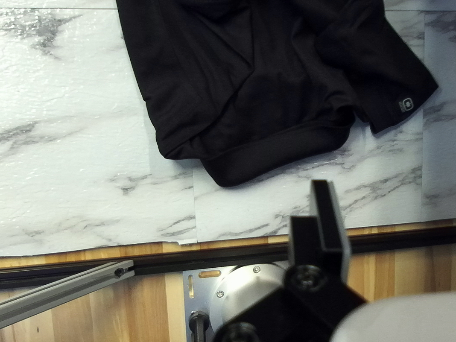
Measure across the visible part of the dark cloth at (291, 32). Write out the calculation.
Actual span ≈ 29.5 cm
Opposite edges: (138, 82), (382, 3)
Span in pixels = √((382 − 138)² + (82 − 3)²) = 256 px
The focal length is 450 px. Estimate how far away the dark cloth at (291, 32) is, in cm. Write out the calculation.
Depth = focal length × actual span / span in pixels = 450 × 29.5 / 256 = 51.9 cm
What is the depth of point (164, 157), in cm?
53.4
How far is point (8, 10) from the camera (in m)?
0.476
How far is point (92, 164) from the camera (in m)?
0.519
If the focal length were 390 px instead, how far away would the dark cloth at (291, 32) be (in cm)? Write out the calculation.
Depth = focal length × actual span / span in pixels = 390 × 29.5 / 256 = 44.9 cm
